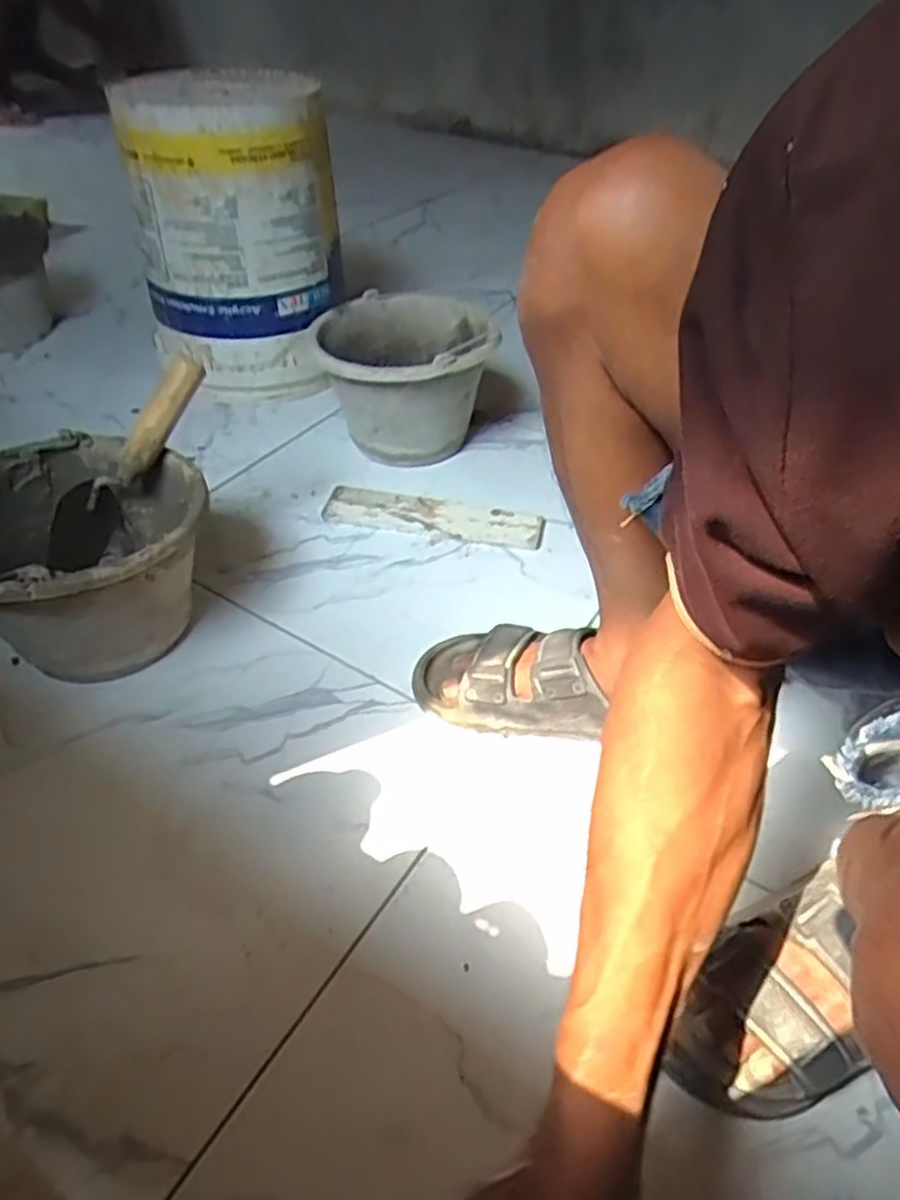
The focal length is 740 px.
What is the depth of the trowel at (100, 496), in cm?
71.6
